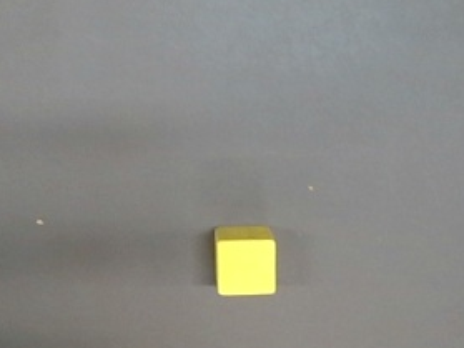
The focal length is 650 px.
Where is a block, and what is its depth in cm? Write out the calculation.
Position in the image: (243, 262)
Edge pixels: (245, 227), (245, 295)
Apparent size = 295 − 227 = 68 px
Physical size ≈ 6.0 cm
Depth = focal length × physical size / apparent size = 650 × 6.0 / 68 = 57.4 cm
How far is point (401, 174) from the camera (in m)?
0.581
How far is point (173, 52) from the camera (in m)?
0.552
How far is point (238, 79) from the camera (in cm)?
55.9
